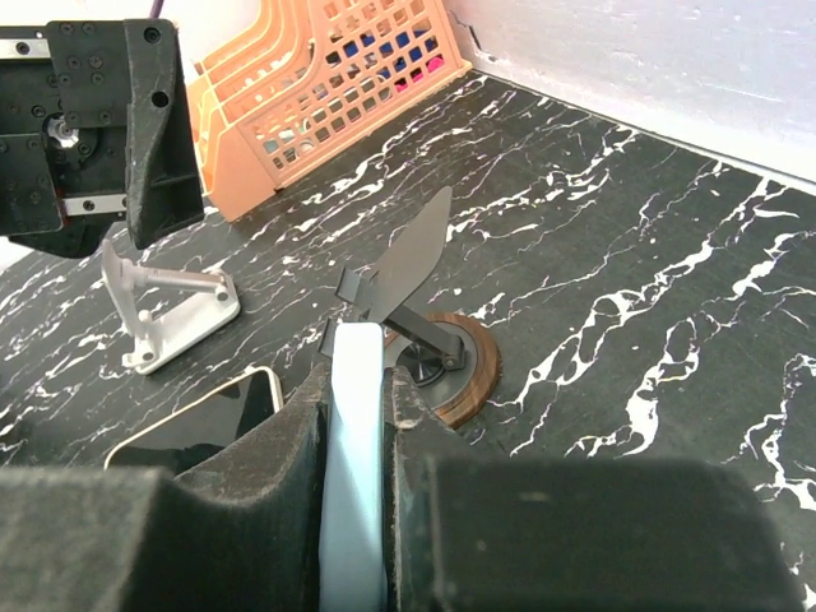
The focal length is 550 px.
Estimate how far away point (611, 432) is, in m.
0.286
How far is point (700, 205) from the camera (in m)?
0.359
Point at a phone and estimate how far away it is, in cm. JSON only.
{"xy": [191, 434], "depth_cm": 40.7}
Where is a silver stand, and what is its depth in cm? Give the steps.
Position in the image: (165, 334)
Opposite edges: (117, 309), (232, 282)
Size in pixels = √((232 - 117)² + (309 - 282)²) = 118 px
Actual size ≈ 9.9 cm
Depth = focal length · actual size / size in pixels = 550 · 9.9 / 118 = 46.1 cm
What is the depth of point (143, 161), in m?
0.248
